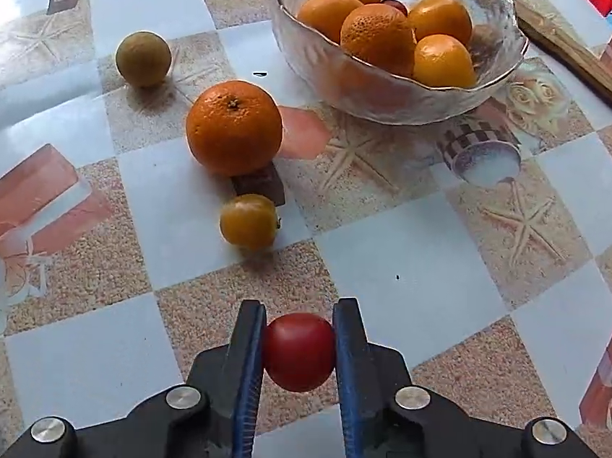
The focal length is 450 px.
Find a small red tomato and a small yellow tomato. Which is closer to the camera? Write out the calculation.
Small red tomato: at (299, 352), depth ≈ 10.9 cm
Small yellow tomato: at (248, 221), depth ≈ 15.9 cm
Compare the depths: 10.9 < 15.9
Answer: small red tomato
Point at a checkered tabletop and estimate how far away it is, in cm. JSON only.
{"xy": [477, 296], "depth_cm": 17.5}
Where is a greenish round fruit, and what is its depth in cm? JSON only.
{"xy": [144, 59], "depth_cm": 18.7}
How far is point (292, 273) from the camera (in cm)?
17.0
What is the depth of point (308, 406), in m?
0.147
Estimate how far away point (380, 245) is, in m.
0.180
